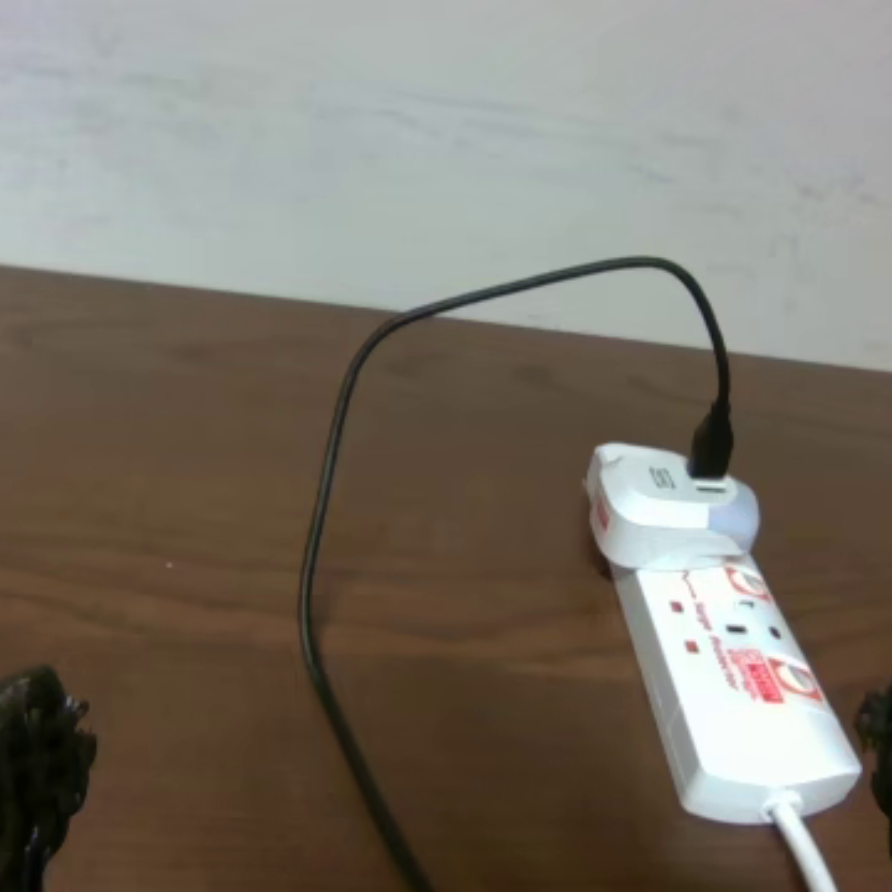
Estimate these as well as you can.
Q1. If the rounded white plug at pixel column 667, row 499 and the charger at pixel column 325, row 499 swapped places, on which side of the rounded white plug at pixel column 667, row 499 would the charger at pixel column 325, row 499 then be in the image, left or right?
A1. right

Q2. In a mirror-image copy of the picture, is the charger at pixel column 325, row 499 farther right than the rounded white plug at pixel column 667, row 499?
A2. yes

